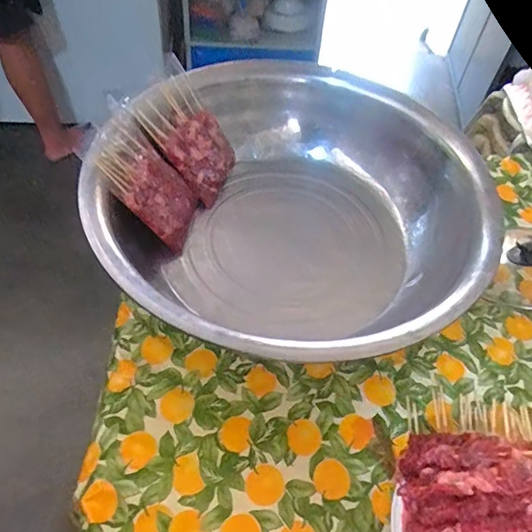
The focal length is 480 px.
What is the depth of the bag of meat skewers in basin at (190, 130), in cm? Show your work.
Edge pixels: (167, 54), (210, 208)
Physical span ≈ 27.6 cm
Span in the image = √((210 − 167)² + (208 − 54)²) = 160 px
Depth = focal length × physical span / span in the image = 480 × 27.6 / 160 = 82.8 cm
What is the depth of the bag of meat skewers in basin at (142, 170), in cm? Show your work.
Edge pixels: (97, 129), (186, 239)
Physical span ≈ 22.1 cm
Span in the image = √((186 − 97)² + (239 − 129)²) = 141 px
Depth = focal length × physical span / span in the image = 480 × 22.1 / 141 = 75.2 cm
